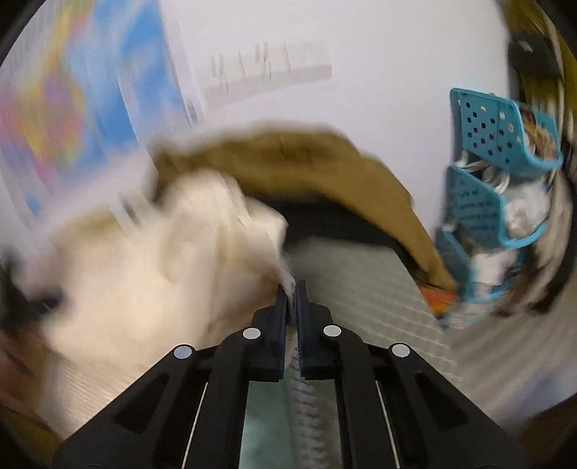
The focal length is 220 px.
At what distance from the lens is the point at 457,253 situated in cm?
52.5

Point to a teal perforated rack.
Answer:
[490, 180]

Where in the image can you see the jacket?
[288, 158]

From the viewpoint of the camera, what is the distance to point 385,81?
0.33m

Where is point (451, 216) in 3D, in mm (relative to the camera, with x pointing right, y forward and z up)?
(495, 540, 62)

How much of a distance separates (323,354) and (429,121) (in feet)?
1.71

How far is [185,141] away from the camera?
38.2cm

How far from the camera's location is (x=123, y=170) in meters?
0.40

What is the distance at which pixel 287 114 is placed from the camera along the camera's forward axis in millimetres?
371

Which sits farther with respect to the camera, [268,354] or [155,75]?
[155,75]

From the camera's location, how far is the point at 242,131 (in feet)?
1.26

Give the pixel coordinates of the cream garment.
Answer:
(151, 259)

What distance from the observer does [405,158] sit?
0.43 metres

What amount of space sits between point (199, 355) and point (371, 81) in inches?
18.61

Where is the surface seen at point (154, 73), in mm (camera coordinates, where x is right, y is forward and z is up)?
(-261, 286, 319)

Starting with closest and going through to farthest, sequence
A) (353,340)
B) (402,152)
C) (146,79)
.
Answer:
(353,340), (146,79), (402,152)

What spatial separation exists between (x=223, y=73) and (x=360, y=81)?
257mm

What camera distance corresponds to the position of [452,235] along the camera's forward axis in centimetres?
55.0

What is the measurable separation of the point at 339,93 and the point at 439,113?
0.809 ft

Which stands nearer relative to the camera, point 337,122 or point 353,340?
point 353,340
